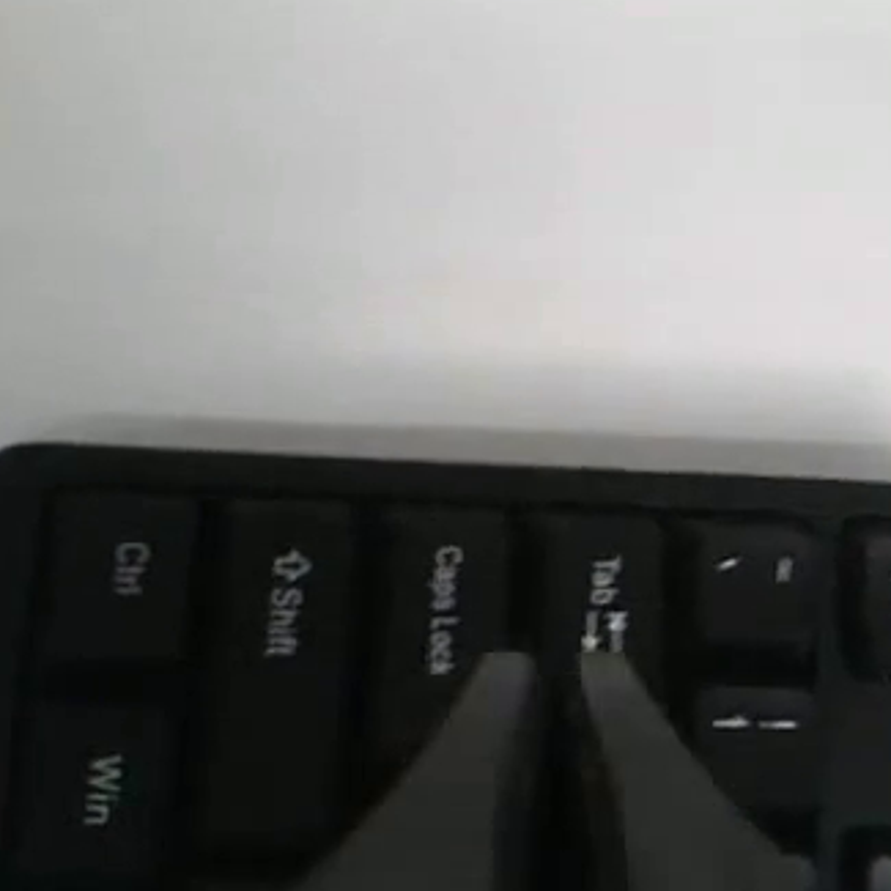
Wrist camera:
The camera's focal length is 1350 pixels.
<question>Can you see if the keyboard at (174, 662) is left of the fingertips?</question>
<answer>Yes</answer>
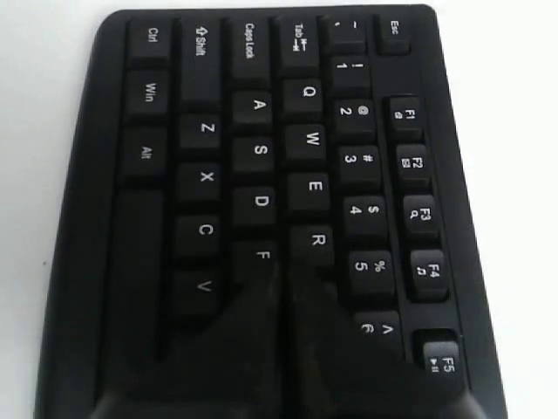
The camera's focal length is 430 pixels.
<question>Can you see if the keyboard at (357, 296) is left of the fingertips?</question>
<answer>No</answer>
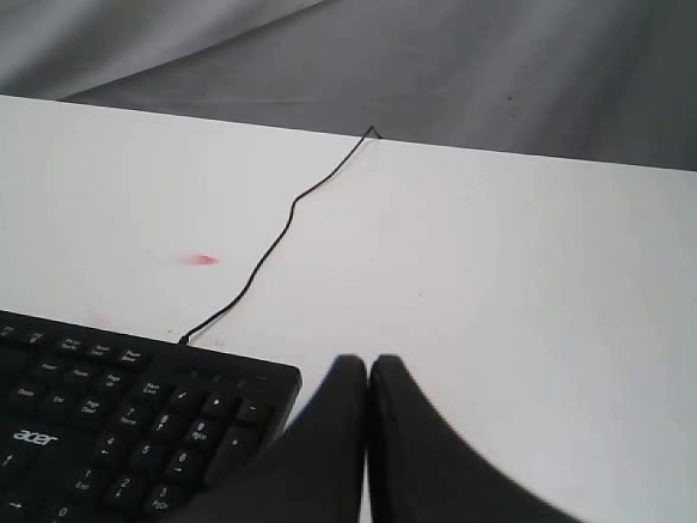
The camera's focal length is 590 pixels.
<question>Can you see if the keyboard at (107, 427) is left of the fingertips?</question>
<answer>Yes</answer>
